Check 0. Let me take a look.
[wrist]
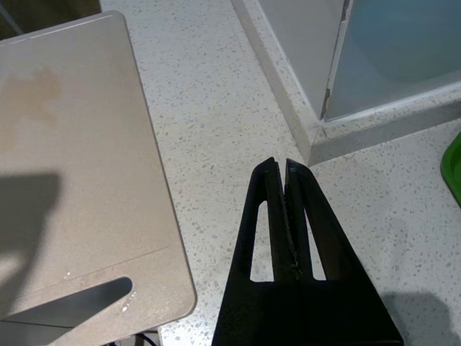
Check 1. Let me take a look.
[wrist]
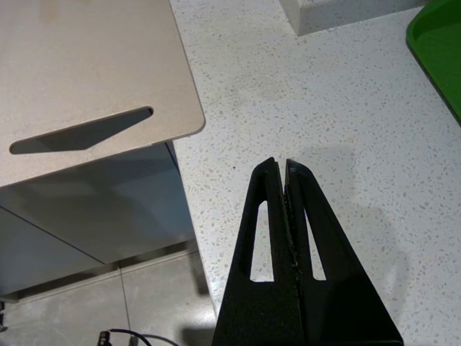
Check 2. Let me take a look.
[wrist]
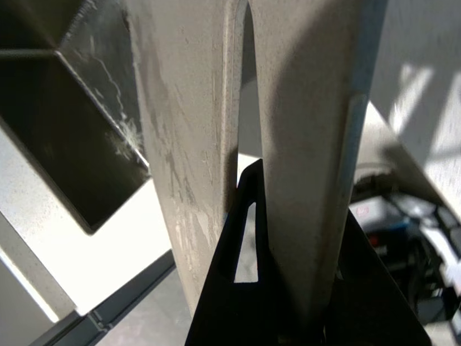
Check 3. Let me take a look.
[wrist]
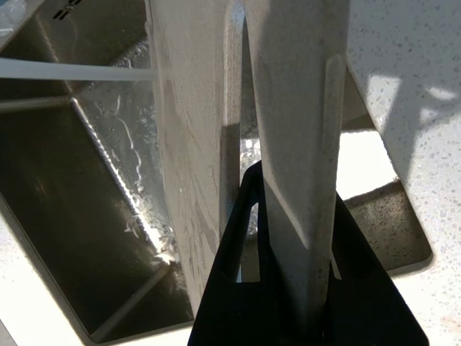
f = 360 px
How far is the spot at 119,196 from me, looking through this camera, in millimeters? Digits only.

768

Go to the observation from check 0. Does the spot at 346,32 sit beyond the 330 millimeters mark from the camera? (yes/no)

no

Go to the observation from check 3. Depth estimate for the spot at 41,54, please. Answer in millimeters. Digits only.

523

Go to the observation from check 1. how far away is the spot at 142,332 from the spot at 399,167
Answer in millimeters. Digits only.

928

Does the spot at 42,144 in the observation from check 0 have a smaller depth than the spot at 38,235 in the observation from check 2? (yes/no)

yes

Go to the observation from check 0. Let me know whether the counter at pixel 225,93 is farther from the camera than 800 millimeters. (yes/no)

no

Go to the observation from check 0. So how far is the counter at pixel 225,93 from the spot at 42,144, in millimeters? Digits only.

195

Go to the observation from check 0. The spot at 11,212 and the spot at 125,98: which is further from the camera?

spot at 125,98

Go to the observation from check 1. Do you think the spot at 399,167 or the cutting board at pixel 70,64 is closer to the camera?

spot at 399,167

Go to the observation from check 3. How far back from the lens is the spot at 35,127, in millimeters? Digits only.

681

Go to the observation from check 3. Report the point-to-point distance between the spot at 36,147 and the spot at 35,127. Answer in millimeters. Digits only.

40

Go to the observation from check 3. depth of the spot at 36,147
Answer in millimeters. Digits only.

668

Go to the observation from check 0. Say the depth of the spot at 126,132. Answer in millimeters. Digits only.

376

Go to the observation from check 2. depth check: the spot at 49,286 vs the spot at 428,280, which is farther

spot at 428,280

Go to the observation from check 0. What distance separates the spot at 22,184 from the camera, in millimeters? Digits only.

356

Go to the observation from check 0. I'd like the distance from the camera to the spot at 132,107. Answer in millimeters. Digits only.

392

